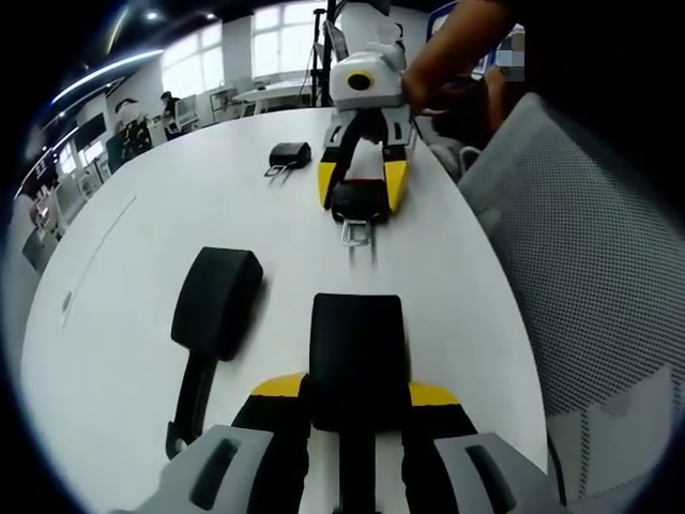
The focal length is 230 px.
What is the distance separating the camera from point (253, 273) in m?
0.145

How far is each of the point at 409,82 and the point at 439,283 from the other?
0.241 metres

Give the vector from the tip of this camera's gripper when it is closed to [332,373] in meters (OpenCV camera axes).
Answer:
(-0.013, -0.012, -0.017)

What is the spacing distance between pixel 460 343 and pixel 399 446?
0.078 metres

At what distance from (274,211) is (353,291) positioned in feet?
0.401

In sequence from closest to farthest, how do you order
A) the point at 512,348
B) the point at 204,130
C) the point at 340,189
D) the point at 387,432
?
the point at 387,432 → the point at 512,348 → the point at 340,189 → the point at 204,130

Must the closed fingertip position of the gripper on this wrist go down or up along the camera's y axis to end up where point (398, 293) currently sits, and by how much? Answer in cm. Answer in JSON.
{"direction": "up", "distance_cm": 4.4}

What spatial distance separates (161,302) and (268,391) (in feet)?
0.484

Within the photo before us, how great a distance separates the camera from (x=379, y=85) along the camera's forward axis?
172 millimetres

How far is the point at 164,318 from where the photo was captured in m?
0.135

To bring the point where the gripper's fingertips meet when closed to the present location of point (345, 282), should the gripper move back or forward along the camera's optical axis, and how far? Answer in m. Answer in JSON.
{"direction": "forward", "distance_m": 0.048}

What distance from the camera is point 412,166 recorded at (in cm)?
28.4

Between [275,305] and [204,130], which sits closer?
[275,305]

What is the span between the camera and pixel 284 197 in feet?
0.747

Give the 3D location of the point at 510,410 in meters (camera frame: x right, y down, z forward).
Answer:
(0.104, 0.091, 0.103)

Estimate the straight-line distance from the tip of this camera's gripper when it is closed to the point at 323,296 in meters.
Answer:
0.051

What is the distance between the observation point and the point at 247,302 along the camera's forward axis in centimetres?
14.0

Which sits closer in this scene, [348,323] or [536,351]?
[348,323]

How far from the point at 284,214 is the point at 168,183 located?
0.942 ft

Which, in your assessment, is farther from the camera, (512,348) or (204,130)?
(204,130)

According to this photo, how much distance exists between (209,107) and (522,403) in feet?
14.048

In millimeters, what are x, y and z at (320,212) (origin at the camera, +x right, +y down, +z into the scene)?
(-31, -59, 211)

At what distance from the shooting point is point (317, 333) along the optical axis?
0.110 m

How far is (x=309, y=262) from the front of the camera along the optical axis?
0.568ft

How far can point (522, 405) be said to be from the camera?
10.4cm

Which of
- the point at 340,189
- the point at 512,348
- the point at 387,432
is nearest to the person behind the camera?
the point at 387,432

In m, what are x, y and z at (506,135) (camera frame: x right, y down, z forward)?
(0.186, -0.168, 0.189)
